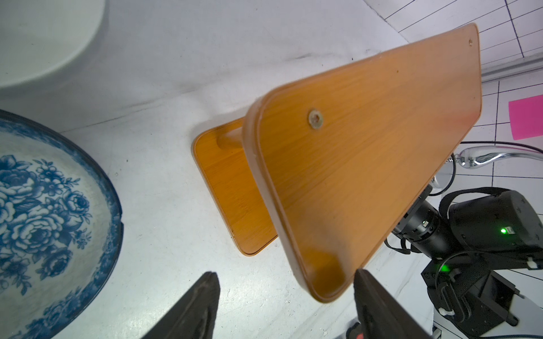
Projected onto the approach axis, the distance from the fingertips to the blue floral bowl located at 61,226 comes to 4 centimetres.
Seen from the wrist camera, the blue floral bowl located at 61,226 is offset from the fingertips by 15 centimetres left.
